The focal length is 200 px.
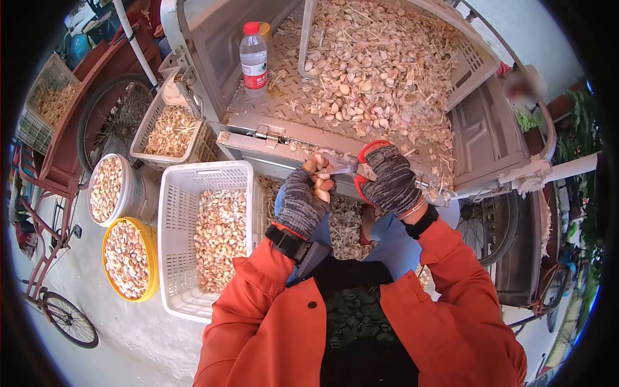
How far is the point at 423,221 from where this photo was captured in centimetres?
30.4

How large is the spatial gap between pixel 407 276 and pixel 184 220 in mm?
821

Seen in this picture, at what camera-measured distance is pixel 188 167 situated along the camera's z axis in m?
0.599

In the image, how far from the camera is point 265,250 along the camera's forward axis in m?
0.291

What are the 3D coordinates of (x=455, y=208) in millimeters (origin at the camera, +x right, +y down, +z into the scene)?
(752, 55, 824)

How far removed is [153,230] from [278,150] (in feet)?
1.959

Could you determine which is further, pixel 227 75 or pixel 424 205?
pixel 227 75

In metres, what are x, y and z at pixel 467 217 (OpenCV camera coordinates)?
(0.817, 0.104, 0.786)

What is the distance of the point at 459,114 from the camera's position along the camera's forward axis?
55.2 centimetres

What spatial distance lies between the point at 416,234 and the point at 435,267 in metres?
0.072

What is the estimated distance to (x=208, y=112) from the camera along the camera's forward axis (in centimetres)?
41.0

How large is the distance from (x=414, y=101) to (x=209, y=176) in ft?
2.508

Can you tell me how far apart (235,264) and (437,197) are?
57.4 cm

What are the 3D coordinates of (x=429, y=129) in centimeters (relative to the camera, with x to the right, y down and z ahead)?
(38.1, -21.6, 52.2)

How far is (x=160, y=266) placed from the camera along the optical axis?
517 mm

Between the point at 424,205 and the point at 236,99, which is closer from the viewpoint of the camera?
the point at 424,205

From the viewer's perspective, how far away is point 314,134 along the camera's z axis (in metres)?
0.489

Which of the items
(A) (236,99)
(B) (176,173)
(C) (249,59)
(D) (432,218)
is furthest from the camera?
(B) (176,173)

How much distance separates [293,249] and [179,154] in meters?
0.739

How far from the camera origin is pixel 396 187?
303mm

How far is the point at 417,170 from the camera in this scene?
0.516 meters

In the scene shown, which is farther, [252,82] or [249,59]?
[252,82]

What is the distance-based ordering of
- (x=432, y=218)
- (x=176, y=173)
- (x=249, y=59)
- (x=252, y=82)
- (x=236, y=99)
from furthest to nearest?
(x=176, y=173)
(x=236, y=99)
(x=252, y=82)
(x=249, y=59)
(x=432, y=218)
